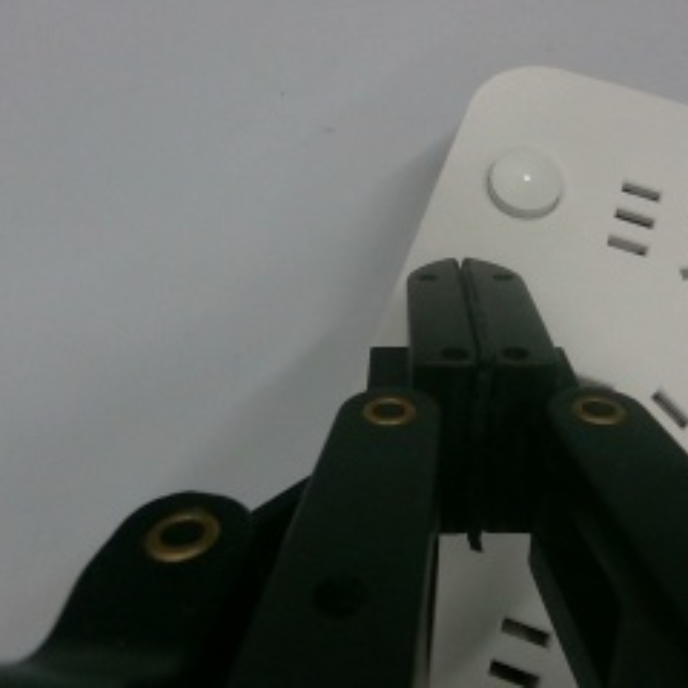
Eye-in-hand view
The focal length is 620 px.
Pushing the power strip leftward: does that bring it nearer the image centre? Return JSON. Answer: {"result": "yes"}
Is a small rightward camera yaw a good way to centre the power strip? Return JSON. Answer: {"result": "yes"}
